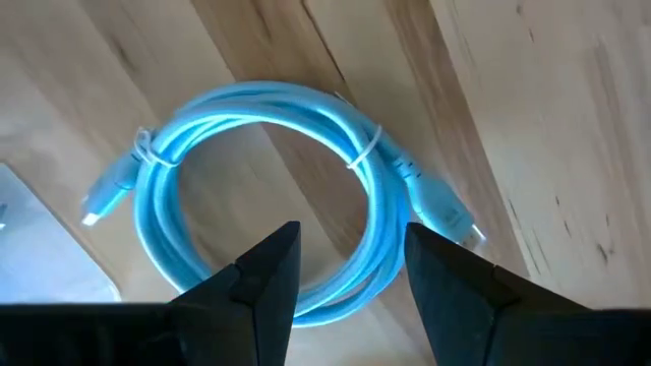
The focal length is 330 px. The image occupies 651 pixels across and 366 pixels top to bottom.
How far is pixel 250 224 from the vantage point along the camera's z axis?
0.17m

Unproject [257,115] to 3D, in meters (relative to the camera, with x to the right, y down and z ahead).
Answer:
(-0.028, -0.028, 0.131)

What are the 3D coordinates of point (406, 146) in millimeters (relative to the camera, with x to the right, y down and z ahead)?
(37, -18, 154)

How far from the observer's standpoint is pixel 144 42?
14.4cm

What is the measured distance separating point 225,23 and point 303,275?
131 mm

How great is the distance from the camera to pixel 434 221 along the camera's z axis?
144 mm

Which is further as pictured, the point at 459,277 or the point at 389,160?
the point at 389,160

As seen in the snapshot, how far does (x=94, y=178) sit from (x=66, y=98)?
4.1cm

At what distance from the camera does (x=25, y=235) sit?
18.3 cm

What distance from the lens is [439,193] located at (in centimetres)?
14.4

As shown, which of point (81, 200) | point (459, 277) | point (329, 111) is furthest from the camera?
point (81, 200)

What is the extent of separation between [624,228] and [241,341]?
0.644 ft

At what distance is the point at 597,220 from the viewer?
162 millimetres

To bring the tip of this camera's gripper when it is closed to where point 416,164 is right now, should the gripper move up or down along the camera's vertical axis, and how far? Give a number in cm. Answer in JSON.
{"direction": "up", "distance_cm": 2.8}

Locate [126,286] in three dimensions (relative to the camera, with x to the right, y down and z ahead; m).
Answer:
(-0.121, 0.061, 0.197)

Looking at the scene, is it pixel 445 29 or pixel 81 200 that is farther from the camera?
pixel 81 200

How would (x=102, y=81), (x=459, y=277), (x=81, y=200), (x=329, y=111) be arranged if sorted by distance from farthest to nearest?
(x=81, y=200) > (x=102, y=81) > (x=329, y=111) > (x=459, y=277)

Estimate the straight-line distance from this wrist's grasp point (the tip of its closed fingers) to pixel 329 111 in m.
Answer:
0.05

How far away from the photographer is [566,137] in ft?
0.48

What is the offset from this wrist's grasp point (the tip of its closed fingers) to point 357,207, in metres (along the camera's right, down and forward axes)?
(0.005, -0.008, 0.058)

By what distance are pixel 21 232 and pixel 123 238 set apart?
0.06m

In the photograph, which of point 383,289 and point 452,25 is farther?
point 383,289

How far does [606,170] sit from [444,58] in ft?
0.31

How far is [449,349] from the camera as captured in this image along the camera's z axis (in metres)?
0.08

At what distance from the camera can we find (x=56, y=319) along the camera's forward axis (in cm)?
3.4

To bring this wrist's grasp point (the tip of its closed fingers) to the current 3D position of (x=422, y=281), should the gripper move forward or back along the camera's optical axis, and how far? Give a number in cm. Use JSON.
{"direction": "back", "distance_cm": 1.9}

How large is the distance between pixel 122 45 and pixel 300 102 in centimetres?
8.6
